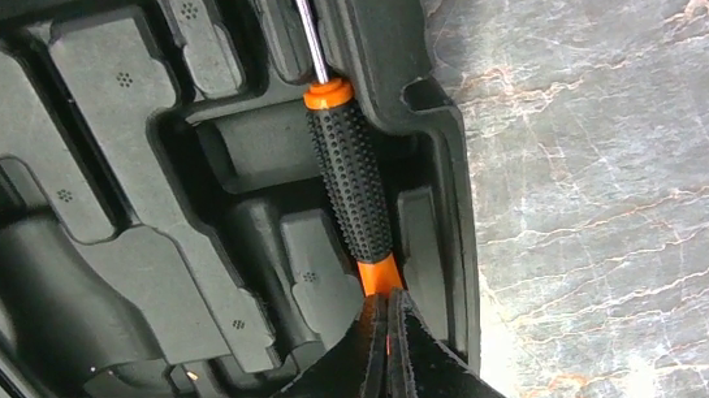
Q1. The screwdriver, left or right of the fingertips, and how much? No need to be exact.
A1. Left: 12 millimeters

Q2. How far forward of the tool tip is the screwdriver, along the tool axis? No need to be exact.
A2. 19 millimeters

